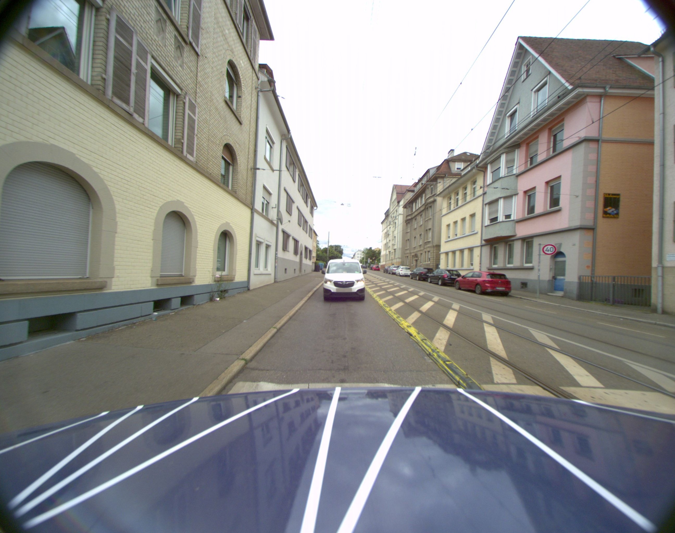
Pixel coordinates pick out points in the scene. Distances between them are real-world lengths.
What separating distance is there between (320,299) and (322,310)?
8.49 feet

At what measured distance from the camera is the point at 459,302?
12.9m

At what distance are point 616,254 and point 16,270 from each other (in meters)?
20.8

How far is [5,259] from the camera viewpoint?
10.5 feet

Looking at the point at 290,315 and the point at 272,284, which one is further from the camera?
the point at 272,284

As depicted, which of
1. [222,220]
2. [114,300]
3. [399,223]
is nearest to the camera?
[114,300]

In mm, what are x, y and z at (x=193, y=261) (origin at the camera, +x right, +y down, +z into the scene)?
(-4258, -218, 6938)

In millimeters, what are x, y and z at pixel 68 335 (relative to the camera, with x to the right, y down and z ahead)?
(-4346, 1061, 3814)

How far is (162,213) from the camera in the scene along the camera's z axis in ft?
18.6

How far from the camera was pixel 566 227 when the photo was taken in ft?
42.7

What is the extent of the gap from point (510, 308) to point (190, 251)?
14072 mm

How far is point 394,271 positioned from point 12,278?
38.5 m

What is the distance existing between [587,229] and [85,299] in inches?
753

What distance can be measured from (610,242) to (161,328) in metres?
19.4

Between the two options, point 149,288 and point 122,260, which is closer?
point 122,260

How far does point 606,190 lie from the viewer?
12198 mm

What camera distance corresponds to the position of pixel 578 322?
8.95 meters

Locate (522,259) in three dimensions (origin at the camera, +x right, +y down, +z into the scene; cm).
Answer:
(1251, -65, 1616)

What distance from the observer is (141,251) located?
203 inches

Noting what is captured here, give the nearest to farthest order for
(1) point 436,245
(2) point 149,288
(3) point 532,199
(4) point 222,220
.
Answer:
(2) point 149,288 < (4) point 222,220 < (3) point 532,199 < (1) point 436,245

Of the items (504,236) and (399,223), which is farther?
(399,223)

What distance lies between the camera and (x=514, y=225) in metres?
16.9

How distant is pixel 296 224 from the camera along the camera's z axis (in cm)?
2067
